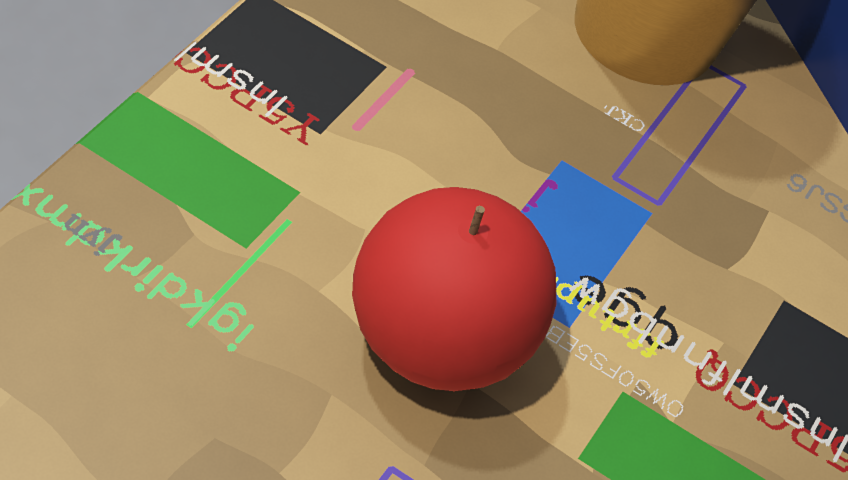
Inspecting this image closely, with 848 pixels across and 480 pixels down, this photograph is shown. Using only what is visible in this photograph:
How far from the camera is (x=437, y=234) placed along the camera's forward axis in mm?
424

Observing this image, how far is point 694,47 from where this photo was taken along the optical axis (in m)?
0.535

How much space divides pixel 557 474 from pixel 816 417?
0.089 metres

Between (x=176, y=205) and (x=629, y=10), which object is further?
(x=629, y=10)

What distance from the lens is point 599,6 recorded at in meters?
0.537

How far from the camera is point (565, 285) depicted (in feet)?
1.609

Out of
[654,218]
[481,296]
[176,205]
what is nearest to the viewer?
[481,296]

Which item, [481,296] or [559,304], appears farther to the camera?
[559,304]

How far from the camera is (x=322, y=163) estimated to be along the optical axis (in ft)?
1.653

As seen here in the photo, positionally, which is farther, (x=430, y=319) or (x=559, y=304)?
(x=559, y=304)

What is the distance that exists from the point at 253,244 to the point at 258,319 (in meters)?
0.028

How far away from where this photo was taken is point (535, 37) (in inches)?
21.96

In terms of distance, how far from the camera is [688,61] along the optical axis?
54.3 cm

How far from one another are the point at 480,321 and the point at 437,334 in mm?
12

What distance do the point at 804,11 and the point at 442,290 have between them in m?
0.227

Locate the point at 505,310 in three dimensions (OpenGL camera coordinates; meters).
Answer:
(0.023, -0.020, -0.421)

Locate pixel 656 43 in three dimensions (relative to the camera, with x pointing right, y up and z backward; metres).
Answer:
(0.081, 0.069, -0.533)

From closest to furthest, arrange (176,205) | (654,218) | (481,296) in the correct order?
(481,296) < (176,205) < (654,218)

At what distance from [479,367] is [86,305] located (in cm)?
12.0

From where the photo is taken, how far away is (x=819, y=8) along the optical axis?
560 mm

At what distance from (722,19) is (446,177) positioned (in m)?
0.111

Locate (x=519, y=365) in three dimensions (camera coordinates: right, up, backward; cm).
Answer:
(2.7, -3.6, -43.8)

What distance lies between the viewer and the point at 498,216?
17.02 inches
